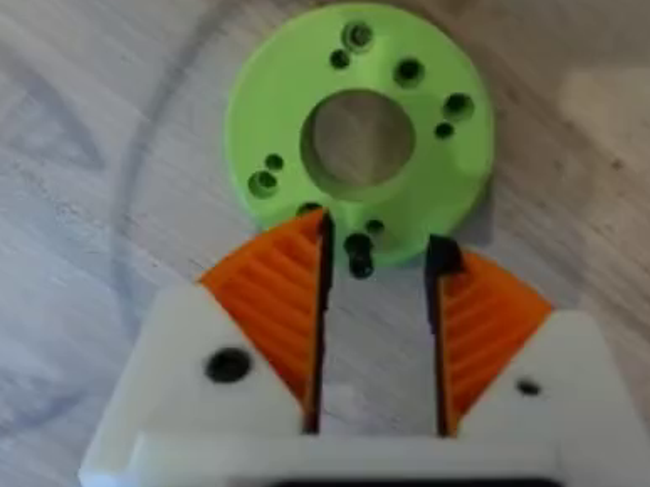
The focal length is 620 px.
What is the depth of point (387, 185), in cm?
21.4
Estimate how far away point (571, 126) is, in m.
0.212
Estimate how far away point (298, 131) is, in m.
0.197
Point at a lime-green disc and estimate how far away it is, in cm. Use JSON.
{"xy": [350, 46], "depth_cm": 18.9}
